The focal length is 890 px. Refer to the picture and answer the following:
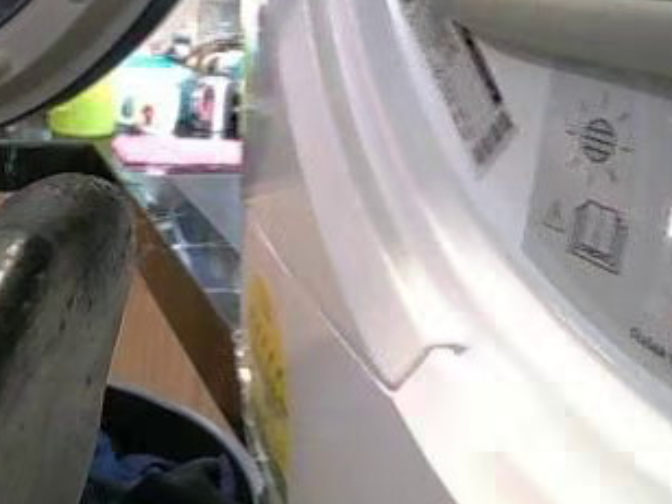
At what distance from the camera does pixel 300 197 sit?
30.2 cm

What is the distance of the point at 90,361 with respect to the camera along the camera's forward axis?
8.1 cm

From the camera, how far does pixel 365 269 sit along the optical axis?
26.9 centimetres

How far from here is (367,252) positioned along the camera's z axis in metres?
0.27

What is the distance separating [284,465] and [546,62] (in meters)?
0.20

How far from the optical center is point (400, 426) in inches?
9.31

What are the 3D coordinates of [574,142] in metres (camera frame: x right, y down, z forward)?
(0.055, -0.025, 0.203)

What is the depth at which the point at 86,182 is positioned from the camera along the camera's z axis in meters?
0.09

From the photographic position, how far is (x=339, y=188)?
0.940ft

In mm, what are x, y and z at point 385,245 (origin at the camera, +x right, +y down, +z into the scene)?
(15, -2, 267)

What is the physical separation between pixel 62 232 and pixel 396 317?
0.18 meters

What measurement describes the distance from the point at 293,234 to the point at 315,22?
0.253 feet

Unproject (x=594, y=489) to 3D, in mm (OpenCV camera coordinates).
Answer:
(55, 51, 193)

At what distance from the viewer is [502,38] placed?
0.24 metres

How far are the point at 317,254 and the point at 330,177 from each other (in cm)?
2.6

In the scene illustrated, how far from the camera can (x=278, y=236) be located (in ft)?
1.09
